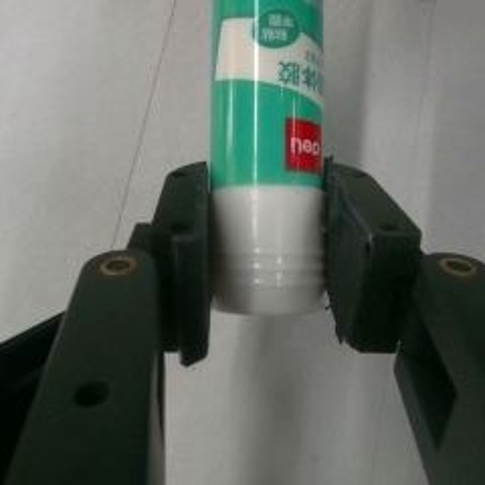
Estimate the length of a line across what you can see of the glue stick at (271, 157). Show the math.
Real span ≈ 2.1 cm
Edge pixels: (211, 157), (322, 157)
Apparent span = 322 - 211 = 111 px
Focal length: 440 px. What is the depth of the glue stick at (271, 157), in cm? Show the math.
Depth = focal length × real span / apparent span = 440 × 2.1 / 111 = 8.3 cm
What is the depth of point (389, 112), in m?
0.143
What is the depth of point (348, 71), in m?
0.148
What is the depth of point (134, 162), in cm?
15.4
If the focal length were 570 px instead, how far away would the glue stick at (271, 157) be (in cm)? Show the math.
Depth = focal length × real span / apparent span = 570 × 2.1 / 111 = 10.8 cm
